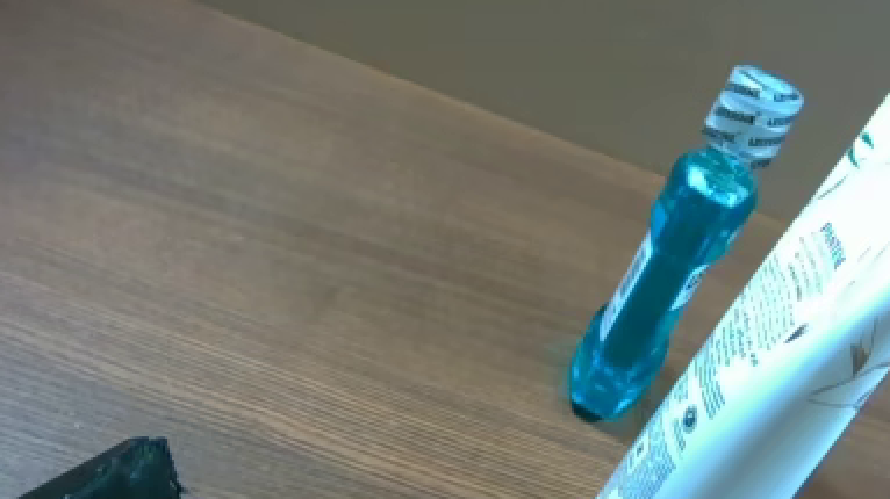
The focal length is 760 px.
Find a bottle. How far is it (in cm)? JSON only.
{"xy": [691, 256], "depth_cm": 31.6}
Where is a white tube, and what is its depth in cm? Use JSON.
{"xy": [795, 370], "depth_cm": 18.4}
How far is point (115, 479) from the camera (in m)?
0.082
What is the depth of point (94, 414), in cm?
27.3
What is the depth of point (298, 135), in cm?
48.8
